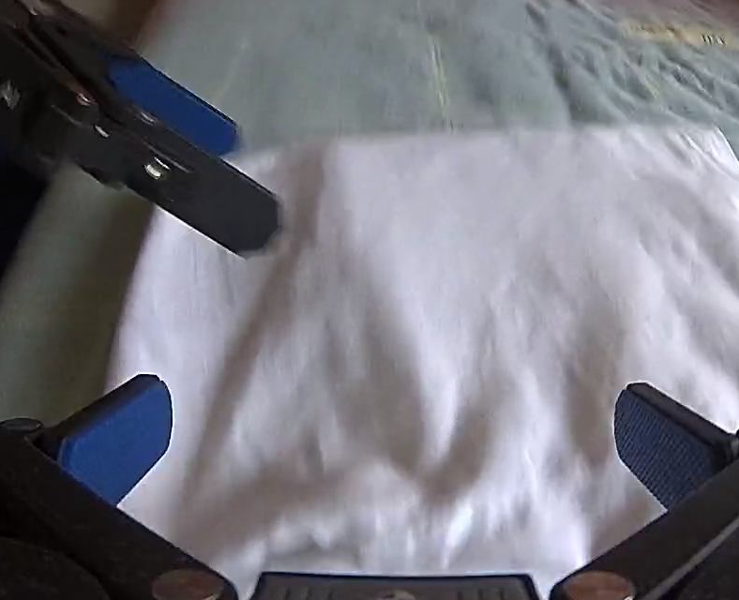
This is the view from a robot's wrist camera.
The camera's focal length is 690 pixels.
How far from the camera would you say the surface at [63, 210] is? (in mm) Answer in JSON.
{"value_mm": 338}
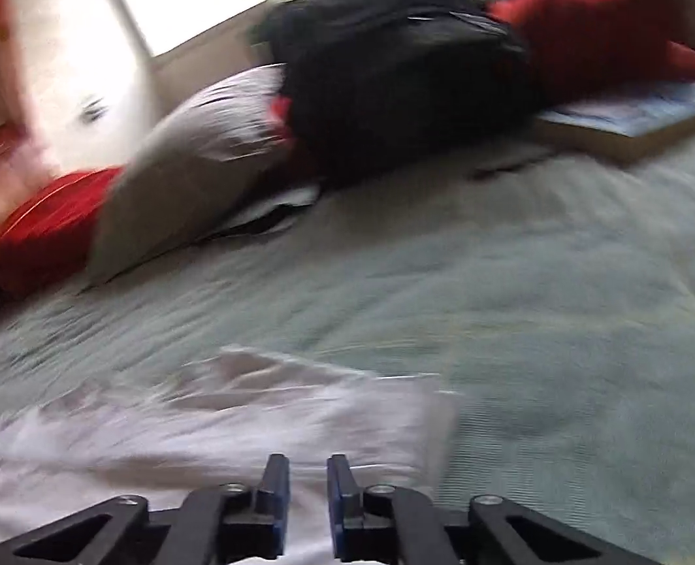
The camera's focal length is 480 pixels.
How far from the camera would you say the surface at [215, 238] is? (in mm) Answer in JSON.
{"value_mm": 702}
